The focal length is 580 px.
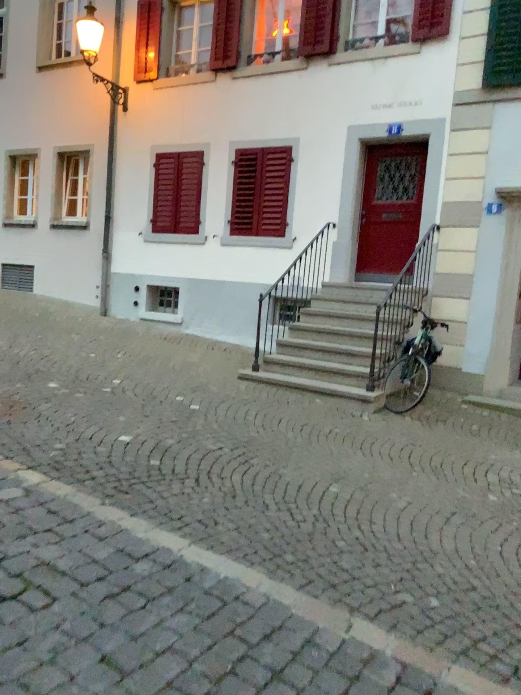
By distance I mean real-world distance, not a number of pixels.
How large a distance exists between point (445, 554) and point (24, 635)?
2.27 meters

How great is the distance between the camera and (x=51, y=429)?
4.38m

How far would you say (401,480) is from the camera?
14.4ft

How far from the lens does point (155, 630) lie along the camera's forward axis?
2.18 meters

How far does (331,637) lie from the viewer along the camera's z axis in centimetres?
234

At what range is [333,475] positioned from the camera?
4.30 m

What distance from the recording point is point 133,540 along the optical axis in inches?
113

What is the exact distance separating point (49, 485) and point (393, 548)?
202 centimetres

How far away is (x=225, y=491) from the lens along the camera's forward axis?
3.72m

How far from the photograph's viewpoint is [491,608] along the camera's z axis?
2.78m

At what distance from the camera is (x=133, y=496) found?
3.41 metres

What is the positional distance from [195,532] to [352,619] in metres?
0.97

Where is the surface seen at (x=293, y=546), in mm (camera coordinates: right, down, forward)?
(182, 1117, 3125)

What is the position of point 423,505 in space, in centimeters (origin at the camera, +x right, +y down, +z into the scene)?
(113, 113, 395)

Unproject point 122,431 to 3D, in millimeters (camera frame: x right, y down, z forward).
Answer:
(-1092, 729, 4574)

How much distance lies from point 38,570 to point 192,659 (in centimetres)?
83
